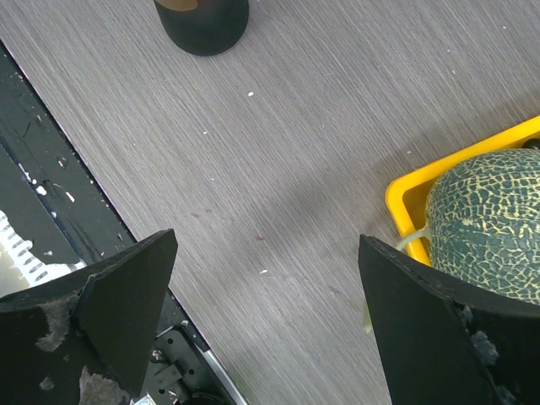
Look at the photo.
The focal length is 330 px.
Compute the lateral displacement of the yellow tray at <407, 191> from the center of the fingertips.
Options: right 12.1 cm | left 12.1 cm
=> right 12.1 cm
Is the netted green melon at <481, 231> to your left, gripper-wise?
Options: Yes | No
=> No
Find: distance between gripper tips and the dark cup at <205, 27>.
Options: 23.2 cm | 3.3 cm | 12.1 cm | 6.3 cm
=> 23.2 cm
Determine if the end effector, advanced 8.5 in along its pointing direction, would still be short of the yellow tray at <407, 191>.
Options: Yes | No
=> No
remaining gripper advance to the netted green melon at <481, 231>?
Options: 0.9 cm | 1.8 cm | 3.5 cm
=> 3.5 cm
